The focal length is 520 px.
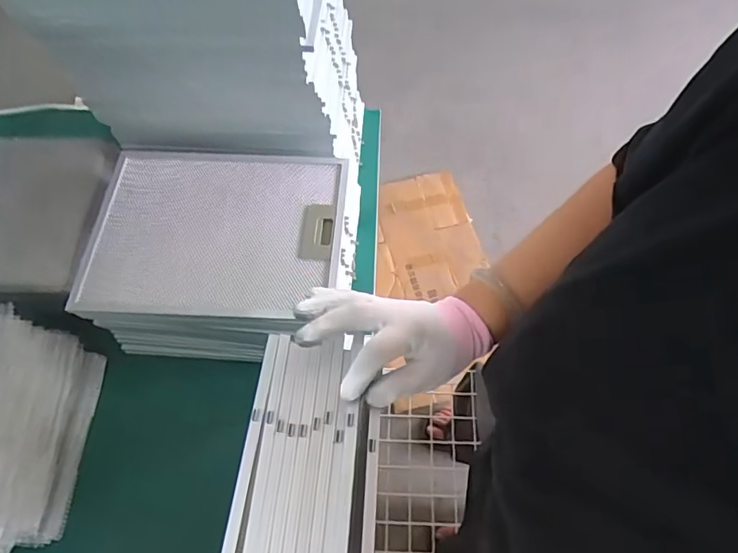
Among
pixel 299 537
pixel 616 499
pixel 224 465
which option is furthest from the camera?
pixel 224 465

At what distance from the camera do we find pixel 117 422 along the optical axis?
74.4 centimetres

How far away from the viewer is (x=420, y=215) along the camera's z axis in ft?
5.814

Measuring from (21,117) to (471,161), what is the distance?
1444mm

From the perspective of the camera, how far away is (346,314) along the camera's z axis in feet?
1.341

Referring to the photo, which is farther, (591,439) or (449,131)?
(449,131)

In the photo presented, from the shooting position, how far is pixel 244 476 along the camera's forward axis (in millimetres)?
401

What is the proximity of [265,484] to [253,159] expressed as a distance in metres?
0.472

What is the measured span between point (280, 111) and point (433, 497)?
660mm

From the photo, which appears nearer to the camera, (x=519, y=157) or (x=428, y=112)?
(x=428, y=112)

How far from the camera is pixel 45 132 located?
95.3 centimetres

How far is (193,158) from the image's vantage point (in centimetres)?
73.9

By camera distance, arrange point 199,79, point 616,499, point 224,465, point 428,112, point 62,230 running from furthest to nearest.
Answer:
1. point 428,112
2. point 62,230
3. point 224,465
4. point 199,79
5. point 616,499

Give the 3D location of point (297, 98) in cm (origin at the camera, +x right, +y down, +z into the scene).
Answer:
(-9.1, -22.7, 66.0)

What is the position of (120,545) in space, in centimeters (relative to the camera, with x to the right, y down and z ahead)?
(-32.5, 35.2, 68.1)

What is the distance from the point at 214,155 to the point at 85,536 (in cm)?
54.1

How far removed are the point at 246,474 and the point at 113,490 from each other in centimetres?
42.5

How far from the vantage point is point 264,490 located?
39.4 centimetres

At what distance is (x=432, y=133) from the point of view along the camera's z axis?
74.13 inches

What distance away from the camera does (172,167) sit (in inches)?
29.00

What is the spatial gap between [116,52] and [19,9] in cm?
10.3

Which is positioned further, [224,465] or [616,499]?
[224,465]

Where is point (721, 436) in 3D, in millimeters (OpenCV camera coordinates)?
(144, 65, 212)
